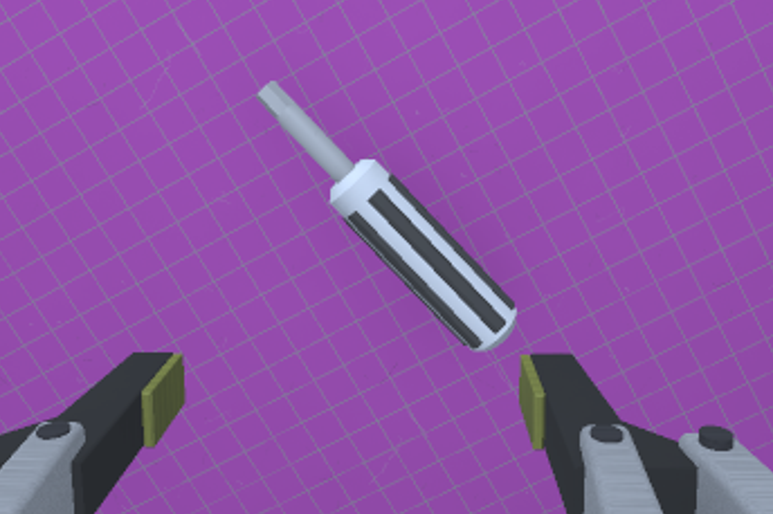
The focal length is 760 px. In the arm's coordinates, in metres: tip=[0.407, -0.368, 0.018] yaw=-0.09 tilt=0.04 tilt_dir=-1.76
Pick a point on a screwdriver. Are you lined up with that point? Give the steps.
Screwdriver: at (403, 234)
Where the gripper would land: (378, 236)
Error right in the picture ≈ 0.009 m
Error up in the picture ≈ 0.001 m
Picture right, in the arm's axes = (cos(yaw), sin(yaw)) = (cos(-0.09), sin(-0.09)) = (0.996, -0.090)
Picture up, in the arm's axes = (-sin(yaw), cos(yaw)) = (0.090, 0.996)
Move = error right * picture right + error up * picture up = 0.009 * (0.996, -0.090) + 0.001 * (0.090, 0.996) = (0.009, 0.000) m
New position = tip + move = (0.407, -0.368) + (0.009, 0.000) = (0.416, -0.368) m
Length of the move = sqrt(0.009^2 + 0.000^2) = 0.009 m
Lined up (within 0.02 m)? 0.009 < 0.02, so yes
